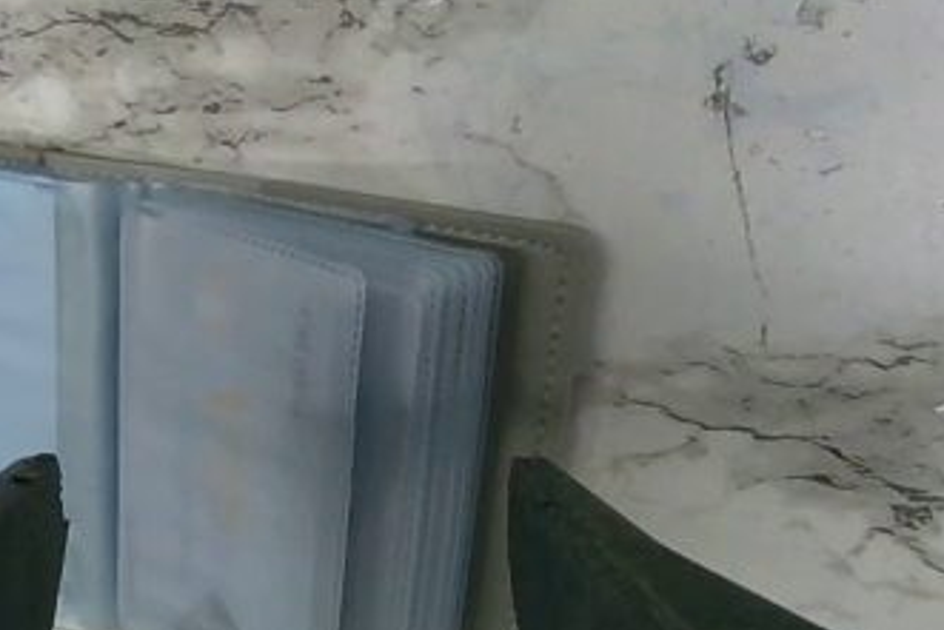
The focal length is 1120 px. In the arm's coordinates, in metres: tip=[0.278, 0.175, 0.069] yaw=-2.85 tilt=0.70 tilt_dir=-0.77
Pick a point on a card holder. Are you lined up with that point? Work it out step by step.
Card holder: pixel (27, 232)
Where the gripper would land if lowered vertically: (363, 414)
Offset right in the picture ≈ -0.069 m
Offset up in the picture ≈ 0.024 m
Picture right, in the arm's axes = (cos(yaw), sin(yaw)) = (cos(-2.85), sin(-2.85)) = (-0.958, -0.287)
Picture up, in the arm's axes = (-sin(yaw), cos(yaw)) = (0.287, -0.958)
Move = offset right × picture right + offset up × picture up = -0.069 × (-0.958, -0.287) + 0.024 × (0.287, -0.958) = (0.073, -0.003) m
Goal = tip + move = (0.278, 0.175) + (0.073, -0.003) = (0.351, 0.172) m
Length of the move = √(0.073² + (-0.003)²) = 0.073 m
Lined up (within 0.02 m)? 0.073 ≥ 0.02, so no
